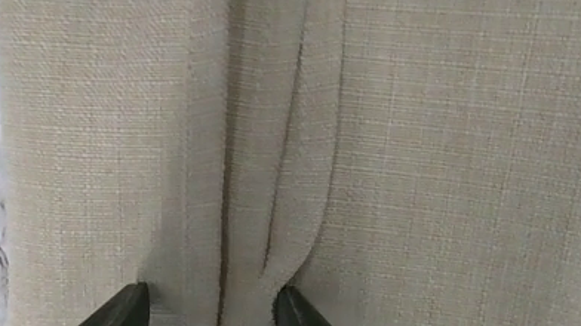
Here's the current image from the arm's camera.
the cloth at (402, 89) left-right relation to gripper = right
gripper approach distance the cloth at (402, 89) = 3.3 centimeters
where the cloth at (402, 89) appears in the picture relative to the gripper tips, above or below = above
